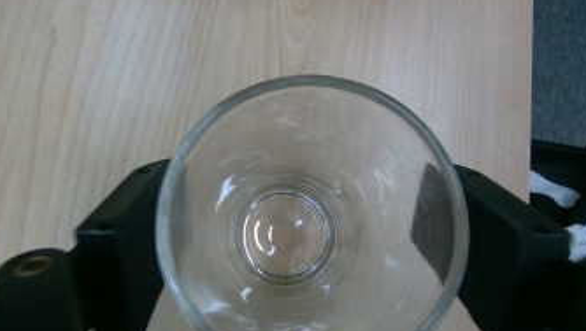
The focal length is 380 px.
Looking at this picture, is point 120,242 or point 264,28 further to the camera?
point 264,28

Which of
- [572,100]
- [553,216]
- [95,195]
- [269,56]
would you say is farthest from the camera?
[572,100]

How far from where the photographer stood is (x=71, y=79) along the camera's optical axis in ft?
0.63

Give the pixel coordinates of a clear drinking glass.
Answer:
(311, 226)

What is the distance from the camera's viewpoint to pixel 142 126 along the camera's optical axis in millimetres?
189

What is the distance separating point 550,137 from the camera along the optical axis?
2.819 ft

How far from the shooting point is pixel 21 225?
6.89 inches

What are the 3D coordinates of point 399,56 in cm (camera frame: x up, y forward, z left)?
(5.8, 20.8, -5.6)

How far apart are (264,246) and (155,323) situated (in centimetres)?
6.3

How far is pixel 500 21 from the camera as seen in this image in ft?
0.71

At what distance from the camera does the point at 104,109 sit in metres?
0.19

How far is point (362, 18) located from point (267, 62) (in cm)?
5.7

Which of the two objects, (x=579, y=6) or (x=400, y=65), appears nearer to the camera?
(x=400, y=65)

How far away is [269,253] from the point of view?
6.75 inches

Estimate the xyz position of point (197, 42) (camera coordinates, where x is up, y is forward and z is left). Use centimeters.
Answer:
(6.5, 20.1, 5.1)

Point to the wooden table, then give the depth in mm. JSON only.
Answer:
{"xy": [113, 77], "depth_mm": 193}

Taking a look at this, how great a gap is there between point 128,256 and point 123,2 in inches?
7.05

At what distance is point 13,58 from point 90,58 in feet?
0.13

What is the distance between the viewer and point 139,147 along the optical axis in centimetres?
18.7
